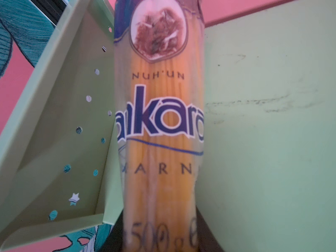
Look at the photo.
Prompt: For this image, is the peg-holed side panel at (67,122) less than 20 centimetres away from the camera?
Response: yes

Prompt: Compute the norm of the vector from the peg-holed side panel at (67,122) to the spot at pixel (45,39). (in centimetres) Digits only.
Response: 25.0

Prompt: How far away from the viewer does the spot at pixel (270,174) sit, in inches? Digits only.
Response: 3.8

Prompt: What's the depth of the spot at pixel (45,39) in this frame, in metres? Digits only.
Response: 0.248

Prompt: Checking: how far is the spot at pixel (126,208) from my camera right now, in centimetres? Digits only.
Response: 6.1

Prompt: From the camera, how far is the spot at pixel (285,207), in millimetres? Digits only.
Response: 89

